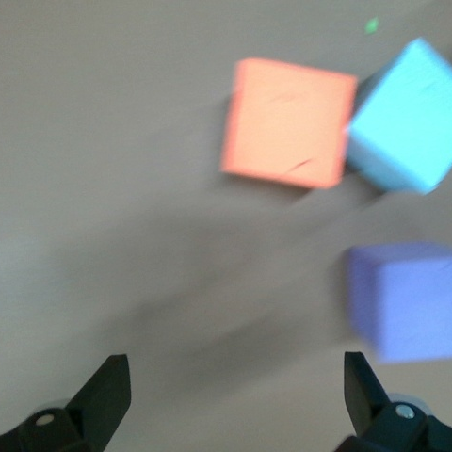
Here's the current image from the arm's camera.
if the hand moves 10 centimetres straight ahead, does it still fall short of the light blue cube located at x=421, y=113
no

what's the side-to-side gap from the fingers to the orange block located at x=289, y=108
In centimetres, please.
3 centimetres to the right

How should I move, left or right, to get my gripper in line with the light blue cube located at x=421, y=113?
right

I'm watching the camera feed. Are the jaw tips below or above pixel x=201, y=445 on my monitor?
above

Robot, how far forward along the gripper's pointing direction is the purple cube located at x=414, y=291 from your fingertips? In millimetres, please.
51 millimetres

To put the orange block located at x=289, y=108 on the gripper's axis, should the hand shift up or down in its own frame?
up

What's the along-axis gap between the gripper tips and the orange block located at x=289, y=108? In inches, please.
2 inches

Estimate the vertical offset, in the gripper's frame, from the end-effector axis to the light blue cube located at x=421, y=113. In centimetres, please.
12 centimetres up

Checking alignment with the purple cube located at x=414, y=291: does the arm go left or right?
right

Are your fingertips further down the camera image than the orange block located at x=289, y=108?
yes

